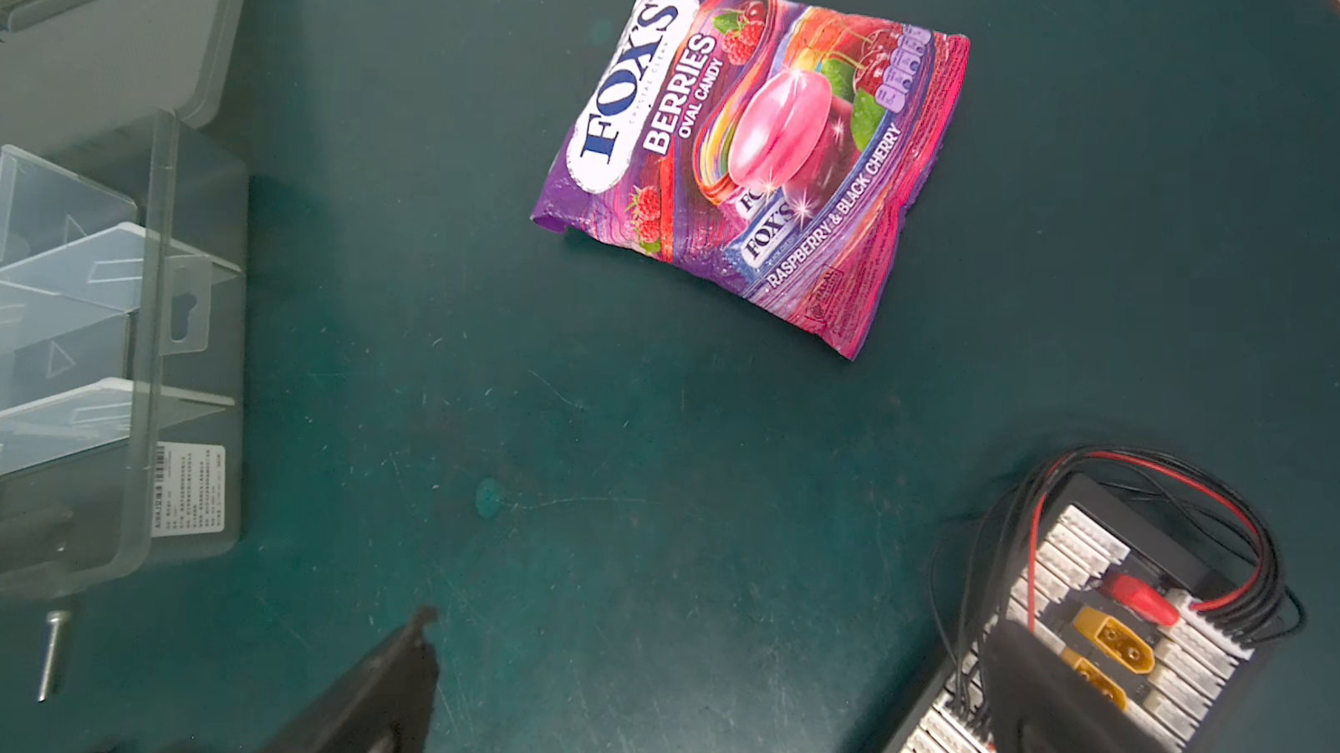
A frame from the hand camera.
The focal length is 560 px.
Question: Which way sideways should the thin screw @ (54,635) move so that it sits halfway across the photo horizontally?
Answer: Right.

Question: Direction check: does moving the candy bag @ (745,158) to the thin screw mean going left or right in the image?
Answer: Left.

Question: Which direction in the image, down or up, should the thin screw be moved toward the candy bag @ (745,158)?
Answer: Up.

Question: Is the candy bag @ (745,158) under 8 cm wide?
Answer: No.

